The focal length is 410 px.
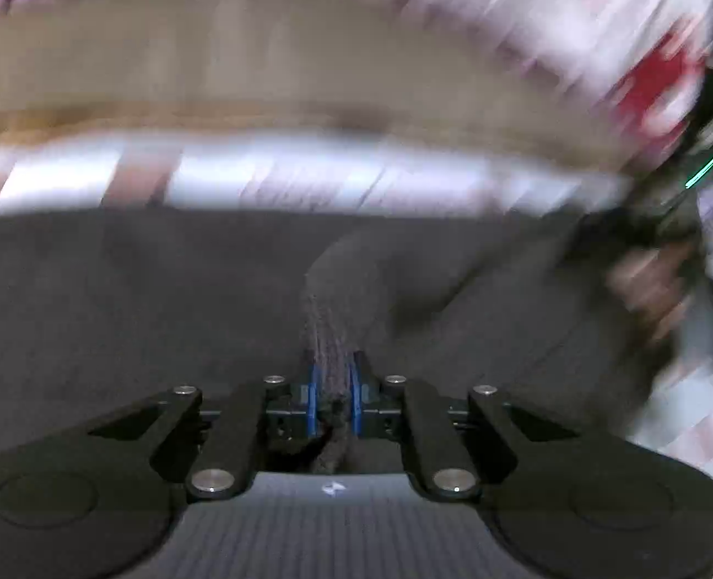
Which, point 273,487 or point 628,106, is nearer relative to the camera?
point 273,487

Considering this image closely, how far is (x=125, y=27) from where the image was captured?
31.3cm

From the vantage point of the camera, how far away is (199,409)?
89 mm

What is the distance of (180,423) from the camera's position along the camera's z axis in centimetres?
8.1

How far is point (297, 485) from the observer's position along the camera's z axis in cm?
6.4

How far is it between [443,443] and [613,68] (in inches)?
25.59

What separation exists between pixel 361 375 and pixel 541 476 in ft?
0.216

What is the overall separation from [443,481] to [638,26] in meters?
0.681

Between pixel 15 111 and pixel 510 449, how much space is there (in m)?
0.626

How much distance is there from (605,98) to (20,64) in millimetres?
825

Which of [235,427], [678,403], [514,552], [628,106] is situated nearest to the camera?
[514,552]

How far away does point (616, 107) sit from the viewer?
1.725 feet

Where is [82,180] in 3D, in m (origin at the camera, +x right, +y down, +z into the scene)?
(-0.280, -0.111, 0.347)

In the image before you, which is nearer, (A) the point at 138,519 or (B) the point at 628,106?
(A) the point at 138,519

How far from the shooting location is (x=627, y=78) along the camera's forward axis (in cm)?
48.4

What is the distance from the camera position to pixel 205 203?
14.28 inches

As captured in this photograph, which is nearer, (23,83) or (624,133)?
(23,83)

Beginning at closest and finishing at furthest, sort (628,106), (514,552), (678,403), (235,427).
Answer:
(514,552)
(235,427)
(678,403)
(628,106)

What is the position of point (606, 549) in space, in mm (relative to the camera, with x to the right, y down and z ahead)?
(38, 38, 44)

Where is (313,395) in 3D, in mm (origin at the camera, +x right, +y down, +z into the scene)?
(-11, 29, 109)

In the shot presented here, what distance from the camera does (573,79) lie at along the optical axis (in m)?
0.483

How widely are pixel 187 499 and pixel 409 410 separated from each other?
5.2 cm

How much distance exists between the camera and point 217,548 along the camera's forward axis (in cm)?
4.8
